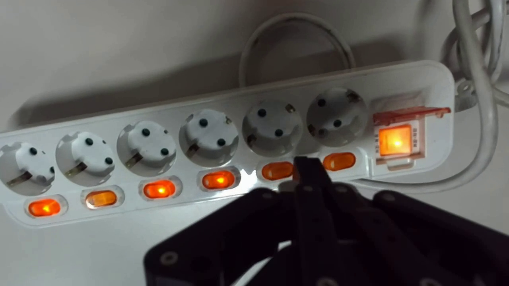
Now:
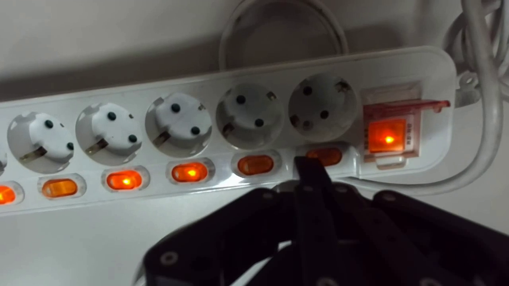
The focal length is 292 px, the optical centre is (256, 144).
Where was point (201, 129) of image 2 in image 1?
[226, 140]
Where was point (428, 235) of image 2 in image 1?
on the gripper
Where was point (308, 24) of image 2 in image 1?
[318, 42]
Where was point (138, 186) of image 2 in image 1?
[172, 194]
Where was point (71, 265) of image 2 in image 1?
[103, 273]
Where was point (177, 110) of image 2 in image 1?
[205, 124]
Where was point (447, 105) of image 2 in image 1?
[448, 111]
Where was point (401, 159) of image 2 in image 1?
[408, 160]
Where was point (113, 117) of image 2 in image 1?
[147, 133]
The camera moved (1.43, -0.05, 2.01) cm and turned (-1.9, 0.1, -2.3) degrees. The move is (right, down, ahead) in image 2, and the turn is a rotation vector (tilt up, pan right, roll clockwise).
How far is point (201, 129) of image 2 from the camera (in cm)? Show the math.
In image 1: (226, 140)
Lens distortion: small
Without the rotation = (226, 140) rotated by (1.9, -0.1, 2.3) degrees = (226, 129)
Parallax in x = 226 - 201 = 25 px
Pixels from centre = 226 - 256 = -30 px
Depth = (focal length * move right - pixels from centre * move ahead) / parallax = (292 * 1.43 - (-30) * 2.01) / 25 = (417.56 - (-60.3)) / 25 = 477.86 / 25 = 19.1 cm
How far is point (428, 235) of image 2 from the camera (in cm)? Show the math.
In image 1: it moves with the camera, so can't triangulate
Estimated depth: about 10.7 cm
